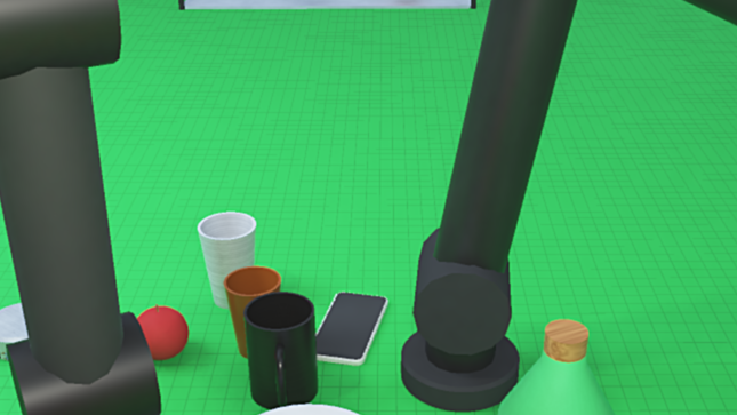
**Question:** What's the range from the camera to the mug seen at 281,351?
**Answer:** Roughly 103 cm.

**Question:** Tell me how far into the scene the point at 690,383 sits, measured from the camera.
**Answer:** Roughly 112 cm.

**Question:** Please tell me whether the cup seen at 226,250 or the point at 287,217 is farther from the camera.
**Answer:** The point at 287,217.

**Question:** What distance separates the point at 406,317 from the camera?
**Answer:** Roughly 125 cm.

